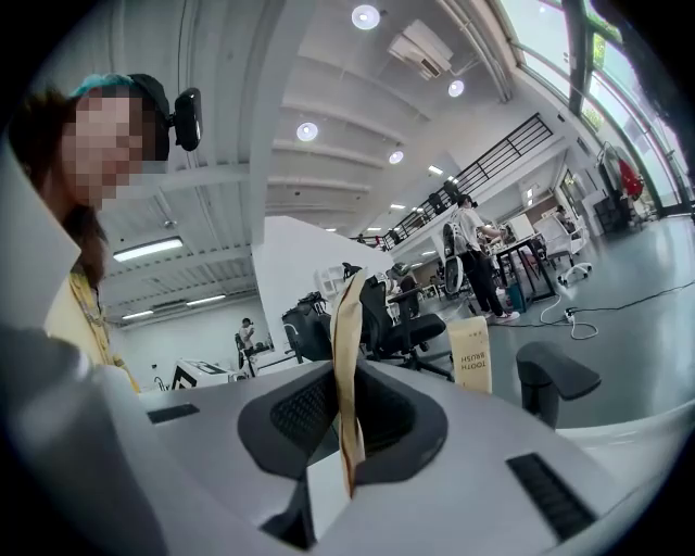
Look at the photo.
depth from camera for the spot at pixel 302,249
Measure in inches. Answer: Approx. 145.5 in
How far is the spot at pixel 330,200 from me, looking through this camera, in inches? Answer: Approx. 277.8 in
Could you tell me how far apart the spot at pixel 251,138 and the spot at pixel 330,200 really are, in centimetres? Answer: Approx. 645.0 cm
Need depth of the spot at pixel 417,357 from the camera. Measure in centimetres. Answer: Approx. 122.2 cm
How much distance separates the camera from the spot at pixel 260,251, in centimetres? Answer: Approx. 279.4 cm
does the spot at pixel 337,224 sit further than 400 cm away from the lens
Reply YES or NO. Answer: YES
